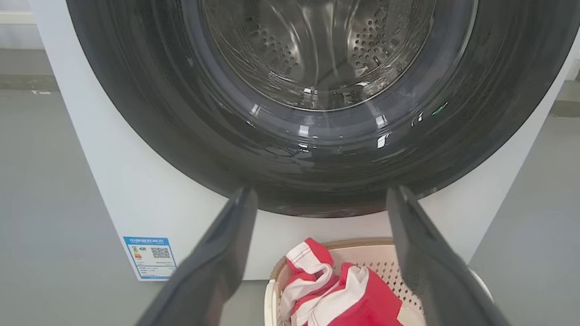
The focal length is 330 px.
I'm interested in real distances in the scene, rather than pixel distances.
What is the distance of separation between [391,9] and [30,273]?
747 millimetres

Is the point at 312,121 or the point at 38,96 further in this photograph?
the point at 38,96

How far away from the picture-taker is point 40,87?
1117 millimetres

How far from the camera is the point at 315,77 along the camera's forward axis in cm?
40.8

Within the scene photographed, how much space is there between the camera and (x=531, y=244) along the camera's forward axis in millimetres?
685

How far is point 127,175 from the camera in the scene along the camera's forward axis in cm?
46.3

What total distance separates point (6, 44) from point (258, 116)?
4.127 ft

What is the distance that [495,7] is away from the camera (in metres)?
0.298

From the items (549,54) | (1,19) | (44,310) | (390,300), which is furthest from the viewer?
(1,19)

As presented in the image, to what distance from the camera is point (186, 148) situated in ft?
1.284

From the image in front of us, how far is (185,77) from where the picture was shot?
362 millimetres

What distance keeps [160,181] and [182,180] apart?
30 mm

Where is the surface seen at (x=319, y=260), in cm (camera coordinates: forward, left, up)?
(48.0, -4.3, -13.8)

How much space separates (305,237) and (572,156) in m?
0.969

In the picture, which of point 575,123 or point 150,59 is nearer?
point 150,59

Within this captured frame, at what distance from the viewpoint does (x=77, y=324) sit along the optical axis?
22.34 inches

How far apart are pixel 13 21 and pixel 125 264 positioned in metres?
0.975

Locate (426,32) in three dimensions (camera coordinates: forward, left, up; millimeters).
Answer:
(350, -152, 146)

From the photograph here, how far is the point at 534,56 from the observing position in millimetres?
307

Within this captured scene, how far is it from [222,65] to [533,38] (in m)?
0.332

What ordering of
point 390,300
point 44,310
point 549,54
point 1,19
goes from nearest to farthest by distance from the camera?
1. point 549,54
2. point 390,300
3. point 44,310
4. point 1,19

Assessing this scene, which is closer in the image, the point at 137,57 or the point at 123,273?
the point at 137,57

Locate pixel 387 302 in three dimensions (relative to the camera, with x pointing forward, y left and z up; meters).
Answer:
(0.420, -0.124, -0.175)
